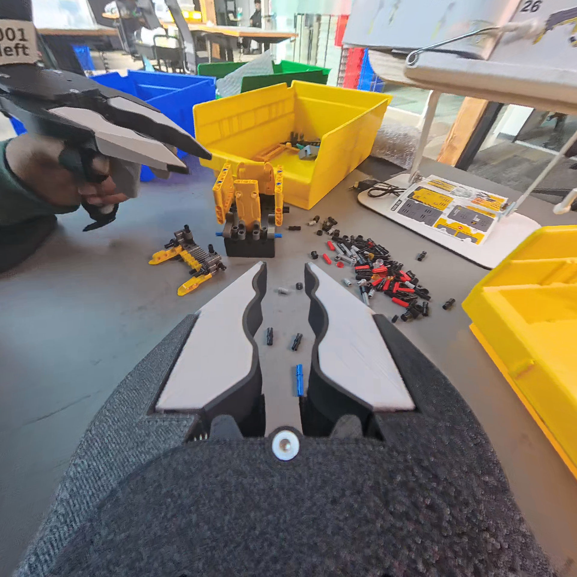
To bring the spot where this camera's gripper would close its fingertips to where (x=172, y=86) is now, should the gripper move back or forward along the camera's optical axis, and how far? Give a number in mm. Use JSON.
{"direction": "forward", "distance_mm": 379}

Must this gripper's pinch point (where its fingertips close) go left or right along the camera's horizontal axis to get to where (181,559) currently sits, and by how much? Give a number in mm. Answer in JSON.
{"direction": "left", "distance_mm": 17}

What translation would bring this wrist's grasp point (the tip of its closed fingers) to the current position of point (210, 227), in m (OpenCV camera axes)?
(-0.105, -0.068, 0.173)

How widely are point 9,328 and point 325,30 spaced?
609.2 cm

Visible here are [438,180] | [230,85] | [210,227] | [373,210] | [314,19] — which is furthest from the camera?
[314,19]

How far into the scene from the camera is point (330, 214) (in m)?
0.355

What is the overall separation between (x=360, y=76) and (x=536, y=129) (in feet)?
9.210

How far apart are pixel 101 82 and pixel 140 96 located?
0.091 m

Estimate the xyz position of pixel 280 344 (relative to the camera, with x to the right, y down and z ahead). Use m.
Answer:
(-0.007, 0.049, 0.212)

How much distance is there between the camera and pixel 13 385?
0.182m

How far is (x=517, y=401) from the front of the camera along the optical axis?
0.185 m

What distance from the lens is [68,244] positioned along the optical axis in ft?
0.959

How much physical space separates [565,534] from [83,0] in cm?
336.1

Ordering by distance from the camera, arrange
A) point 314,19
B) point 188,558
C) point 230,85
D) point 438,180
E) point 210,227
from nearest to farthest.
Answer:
point 188,558 → point 210,227 → point 438,180 → point 230,85 → point 314,19

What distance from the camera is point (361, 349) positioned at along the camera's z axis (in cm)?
8.0

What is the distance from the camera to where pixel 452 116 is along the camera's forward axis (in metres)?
3.372

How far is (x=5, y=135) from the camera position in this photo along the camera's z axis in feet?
7.987

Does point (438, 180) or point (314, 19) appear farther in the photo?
point (314, 19)

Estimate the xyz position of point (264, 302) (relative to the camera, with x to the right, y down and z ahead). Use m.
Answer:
(-0.024, 0.014, 0.243)

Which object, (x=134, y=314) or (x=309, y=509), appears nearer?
(x=309, y=509)

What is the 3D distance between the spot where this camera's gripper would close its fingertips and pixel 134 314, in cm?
16.8

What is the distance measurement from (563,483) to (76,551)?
0.249 m

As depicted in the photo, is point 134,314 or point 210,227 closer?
point 134,314

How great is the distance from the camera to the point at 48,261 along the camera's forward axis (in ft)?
0.892

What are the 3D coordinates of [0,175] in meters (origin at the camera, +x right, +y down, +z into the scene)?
(-0.269, -0.105, 0.226)

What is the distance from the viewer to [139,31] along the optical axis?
1878 mm

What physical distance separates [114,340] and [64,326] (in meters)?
0.052
